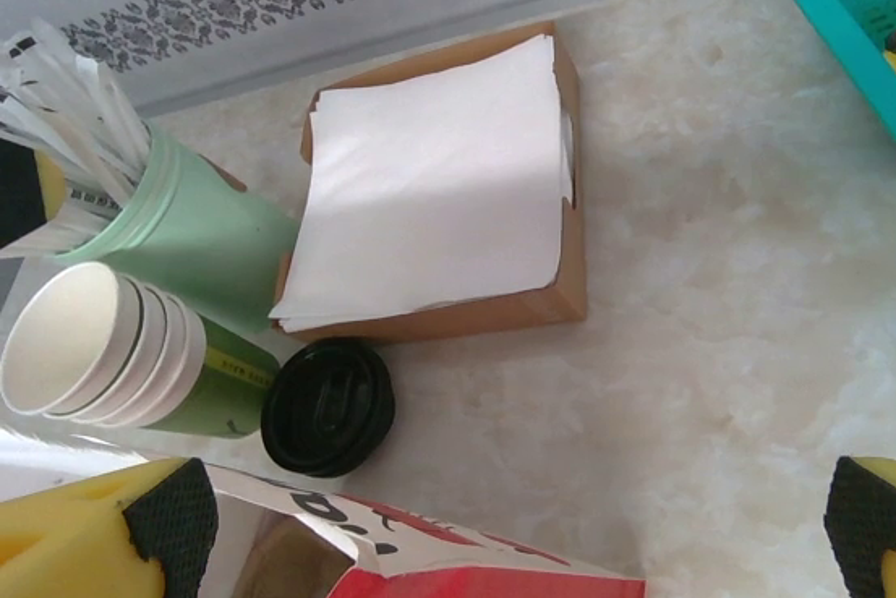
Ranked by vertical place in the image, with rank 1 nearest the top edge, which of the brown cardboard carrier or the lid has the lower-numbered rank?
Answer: the brown cardboard carrier
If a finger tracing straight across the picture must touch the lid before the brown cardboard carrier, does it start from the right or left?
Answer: left
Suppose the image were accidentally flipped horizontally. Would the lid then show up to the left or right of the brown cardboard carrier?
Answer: right
